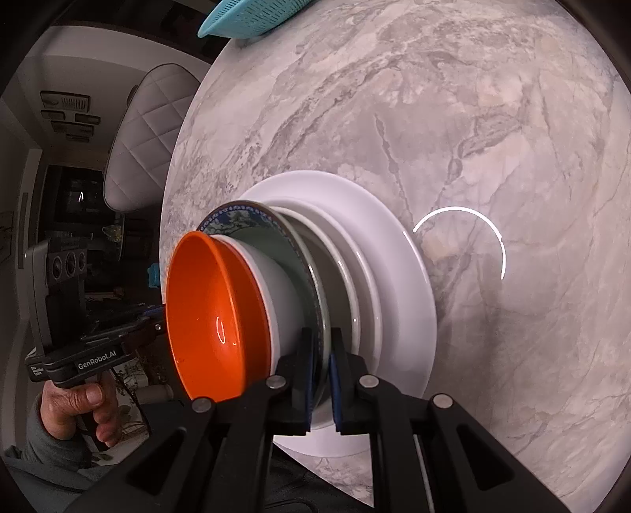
Between point [502, 150] and point [329, 153], what's the distance, in centimetres?
12.7
Depth estimate for point [329, 153], please. Answer in centimetres.
17.2
How far is point [304, 128] away from point [129, 167], in centimetres?
61.1
So how far is point [266, 214] from point [289, 210], in centimetres?
2.0
I want to know how far point [129, 167] is from the camera. Answer in centimetres.
47.5
Would point [289, 210] be farther from the viewpoint than point [304, 128]?
no
Depth check: which is nearer the camera, point [266, 214] or point [205, 109]?
point [266, 214]
Depth to point [502, 150], please. Answer in centimetres.
10.0
